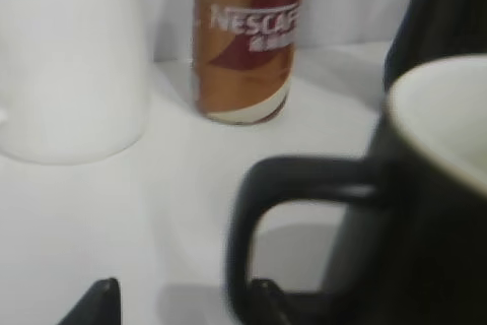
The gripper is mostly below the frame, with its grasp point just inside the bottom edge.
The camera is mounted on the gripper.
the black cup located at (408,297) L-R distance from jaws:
4.7 centimetres right.
